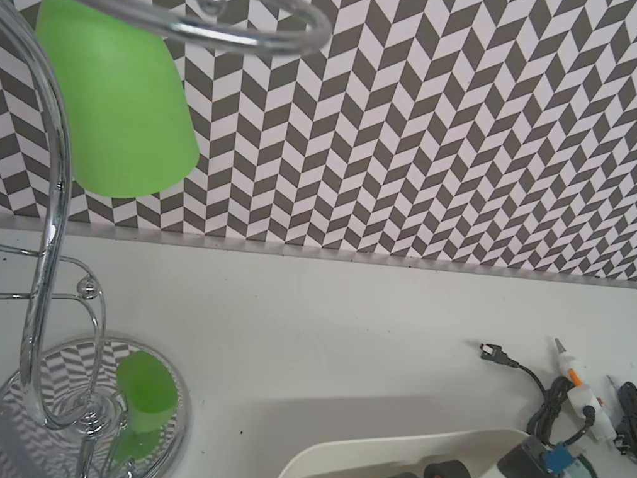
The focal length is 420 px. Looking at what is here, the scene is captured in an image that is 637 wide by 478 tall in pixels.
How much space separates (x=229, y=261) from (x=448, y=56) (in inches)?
12.33

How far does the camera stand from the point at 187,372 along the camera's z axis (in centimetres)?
39.7

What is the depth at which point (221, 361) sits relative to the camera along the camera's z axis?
0.41 m

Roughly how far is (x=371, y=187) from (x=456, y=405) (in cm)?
25.2

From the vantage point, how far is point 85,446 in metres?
0.32

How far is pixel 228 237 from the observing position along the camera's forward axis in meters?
0.54

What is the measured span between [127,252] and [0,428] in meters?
0.20

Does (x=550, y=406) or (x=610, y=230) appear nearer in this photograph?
(x=550, y=406)

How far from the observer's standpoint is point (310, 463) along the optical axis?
1.104 feet

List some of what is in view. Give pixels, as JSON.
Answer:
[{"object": "green glass", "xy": [117, 87]}]

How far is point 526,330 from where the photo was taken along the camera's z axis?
22.39 inches

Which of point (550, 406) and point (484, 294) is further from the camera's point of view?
point (484, 294)

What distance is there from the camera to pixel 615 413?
51.2 cm

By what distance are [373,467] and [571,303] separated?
449mm

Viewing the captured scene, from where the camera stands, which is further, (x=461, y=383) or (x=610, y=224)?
(x=610, y=224)

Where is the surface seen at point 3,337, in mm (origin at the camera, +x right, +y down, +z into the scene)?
(-286, 85, 377)

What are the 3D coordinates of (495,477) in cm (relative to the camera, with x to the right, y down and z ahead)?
(12.0, 15.3, 27.9)

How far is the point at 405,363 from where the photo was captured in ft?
1.56
